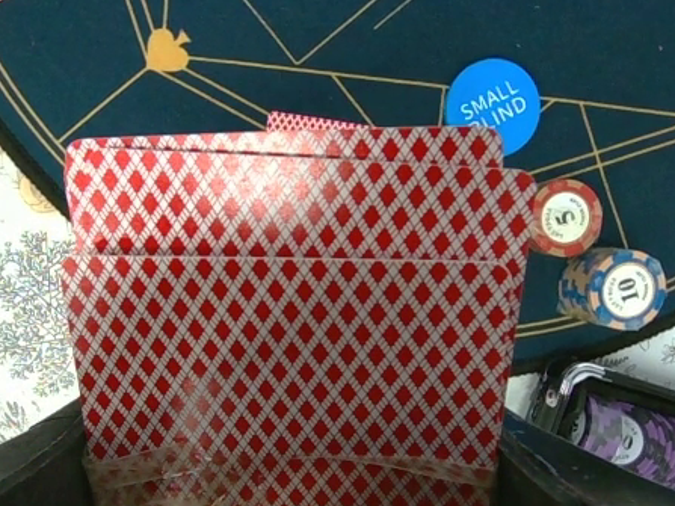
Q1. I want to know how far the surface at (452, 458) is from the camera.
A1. ~9.7 cm

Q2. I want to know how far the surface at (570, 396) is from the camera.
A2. ~33.8 cm

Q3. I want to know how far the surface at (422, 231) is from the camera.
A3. ~9.1 cm

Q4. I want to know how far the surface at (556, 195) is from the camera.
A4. ~35.0 cm

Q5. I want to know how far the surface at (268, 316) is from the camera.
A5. ~9.2 cm

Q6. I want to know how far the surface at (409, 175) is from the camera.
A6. ~9.1 cm

